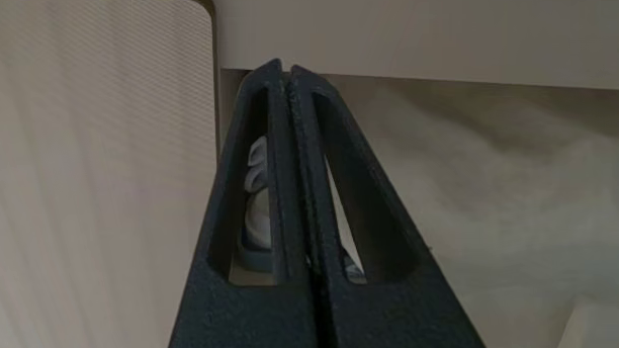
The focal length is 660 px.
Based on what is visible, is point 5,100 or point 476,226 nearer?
point 5,100

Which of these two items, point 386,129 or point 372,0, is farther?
point 386,129

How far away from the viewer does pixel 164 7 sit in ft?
1.42

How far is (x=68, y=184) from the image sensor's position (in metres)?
0.57

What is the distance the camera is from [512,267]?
0.79m

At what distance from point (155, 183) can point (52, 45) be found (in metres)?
0.16

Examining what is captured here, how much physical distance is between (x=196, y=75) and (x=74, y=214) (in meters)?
0.22

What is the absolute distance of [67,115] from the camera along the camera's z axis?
0.51 metres

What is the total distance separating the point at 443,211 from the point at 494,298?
132 mm

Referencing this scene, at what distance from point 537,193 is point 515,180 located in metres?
0.03

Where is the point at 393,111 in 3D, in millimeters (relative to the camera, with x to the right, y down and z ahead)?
(93, -72, 753)

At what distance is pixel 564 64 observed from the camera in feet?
1.59

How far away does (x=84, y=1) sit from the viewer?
0.43 meters

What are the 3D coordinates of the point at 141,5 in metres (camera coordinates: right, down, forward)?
(-0.115, -0.115, 0.433)

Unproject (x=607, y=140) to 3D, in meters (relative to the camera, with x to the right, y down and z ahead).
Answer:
(0.308, -0.038, 0.726)

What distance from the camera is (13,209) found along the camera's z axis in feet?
1.96

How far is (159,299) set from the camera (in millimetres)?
702

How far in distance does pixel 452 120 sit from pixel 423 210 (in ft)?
0.35

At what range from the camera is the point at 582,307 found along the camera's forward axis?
2.657 ft

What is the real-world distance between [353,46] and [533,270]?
43.5 cm
